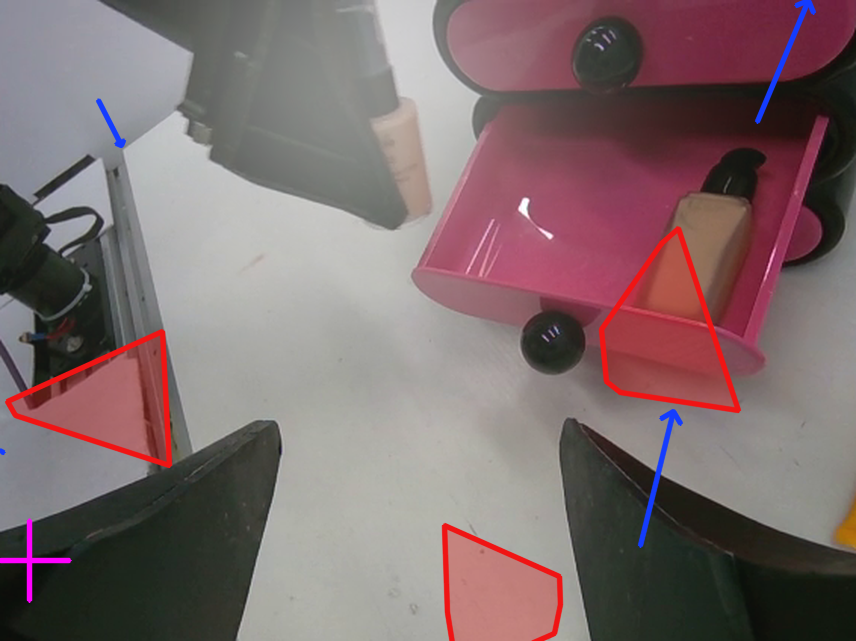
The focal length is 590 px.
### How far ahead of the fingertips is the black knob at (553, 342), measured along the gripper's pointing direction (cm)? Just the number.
10.1

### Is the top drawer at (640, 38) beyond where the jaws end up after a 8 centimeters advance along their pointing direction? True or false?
true

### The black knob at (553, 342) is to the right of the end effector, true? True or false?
true

